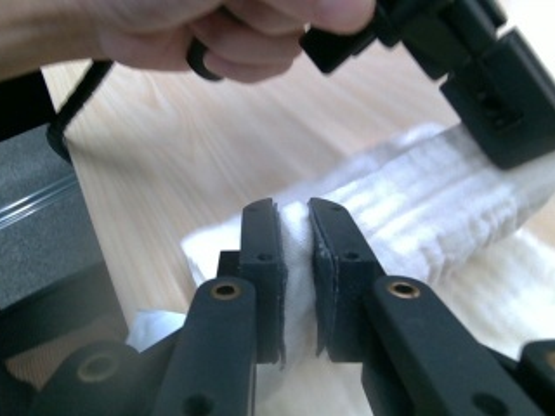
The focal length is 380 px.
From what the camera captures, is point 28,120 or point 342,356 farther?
point 28,120

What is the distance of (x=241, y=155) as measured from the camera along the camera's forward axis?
0.776 feet

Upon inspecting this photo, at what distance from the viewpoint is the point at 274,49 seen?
154 millimetres

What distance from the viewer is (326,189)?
20.6 centimetres

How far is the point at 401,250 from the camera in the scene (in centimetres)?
11.1

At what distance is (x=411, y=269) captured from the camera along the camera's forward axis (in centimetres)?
11.0

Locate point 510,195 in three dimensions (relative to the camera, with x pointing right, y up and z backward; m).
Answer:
(0.071, 0.004, -0.118)

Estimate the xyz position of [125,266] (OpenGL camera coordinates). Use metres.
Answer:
(-0.080, -0.031, -0.195)

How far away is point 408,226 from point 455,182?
2.2 centimetres

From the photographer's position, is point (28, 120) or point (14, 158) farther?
point (14, 158)

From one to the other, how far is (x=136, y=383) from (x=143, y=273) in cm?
14.8

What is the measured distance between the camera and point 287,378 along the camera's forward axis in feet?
0.487

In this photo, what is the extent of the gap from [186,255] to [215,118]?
0.117 meters

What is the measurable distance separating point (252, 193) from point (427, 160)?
10.7 centimetres

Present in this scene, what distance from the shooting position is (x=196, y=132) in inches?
10.12

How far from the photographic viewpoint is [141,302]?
0.180 m

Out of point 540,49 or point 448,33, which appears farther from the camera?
point 540,49

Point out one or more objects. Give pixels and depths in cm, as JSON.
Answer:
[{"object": "towel", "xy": [413, 203], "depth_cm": 12.0}]
